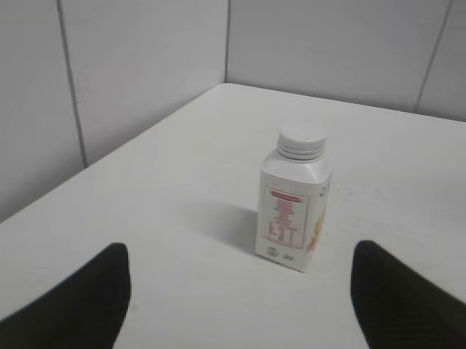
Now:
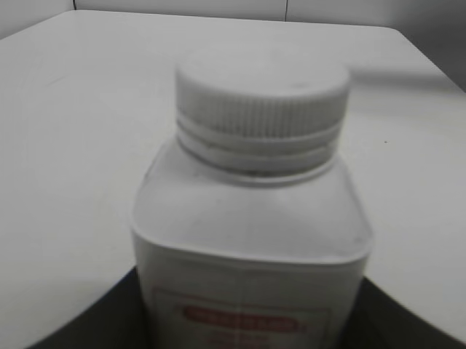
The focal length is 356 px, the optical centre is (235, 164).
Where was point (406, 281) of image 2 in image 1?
out of view
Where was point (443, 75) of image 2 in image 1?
out of view
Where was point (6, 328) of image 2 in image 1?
out of view
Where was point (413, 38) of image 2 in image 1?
out of view
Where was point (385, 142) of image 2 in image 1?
out of view
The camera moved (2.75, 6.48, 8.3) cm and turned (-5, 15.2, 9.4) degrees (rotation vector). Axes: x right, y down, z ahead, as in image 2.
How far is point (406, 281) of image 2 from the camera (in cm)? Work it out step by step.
In image 1: out of view, so can't triangulate
Estimated depth ≈ 17.3 cm
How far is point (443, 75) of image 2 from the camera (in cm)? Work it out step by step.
In image 1: out of view, so can't triangulate
Estimated depth ≈ 40.1 cm
